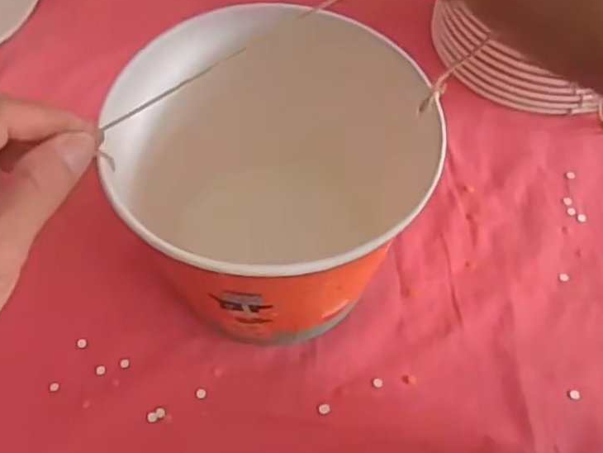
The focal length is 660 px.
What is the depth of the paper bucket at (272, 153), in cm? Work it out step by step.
Endpoints: (97, 168), (443, 168)
Physical size ~ 20.2 cm
Size in pixels = 443 - 97 = 346 px
Distance = focal length * physical size / size in pixels = 660 * 20.2 / 346 = 38.5 cm
